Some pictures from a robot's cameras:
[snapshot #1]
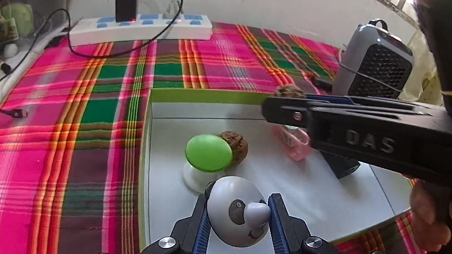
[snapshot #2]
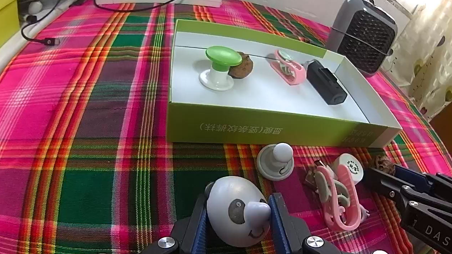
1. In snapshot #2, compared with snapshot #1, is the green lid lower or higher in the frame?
higher
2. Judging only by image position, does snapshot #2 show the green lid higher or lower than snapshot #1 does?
higher
